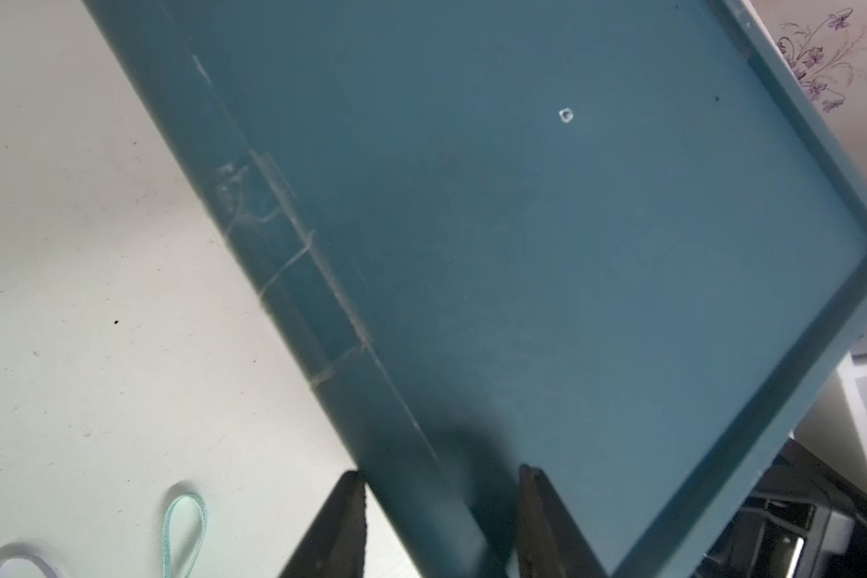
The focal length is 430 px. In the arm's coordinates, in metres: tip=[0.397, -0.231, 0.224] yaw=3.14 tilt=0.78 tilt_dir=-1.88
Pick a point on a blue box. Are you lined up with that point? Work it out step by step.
Blue box: pixel (508, 134)
Going straight down, the gripper lands at: (450, 491)
Gap right in the picture: about 0.018 m
Gap up in the picture: about 0.084 m
Picture right, in the arm's axes = (cos(yaw), sin(yaw)) = (cos(3.14), sin(3.14)) = (-1.000, 0.002)
Picture up, in the arm's axes = (-sin(yaw), cos(yaw)) = (-0.002, -1.000)
Move = gap right * picture right + gap up * picture up = 0.018 * (-1.000, 0.002) + 0.084 * (-0.002, -1.000) = (-0.018, -0.084) m
Goal = tip + move = (0.397, -0.231) + (-0.018, -0.084) = (0.379, -0.315) m
Length of the move = sqrt((-0.018)^2 + (-0.084)^2) = 0.086 m
Lined up (within 0.02 m)? 0.086 >= 0.02, so no
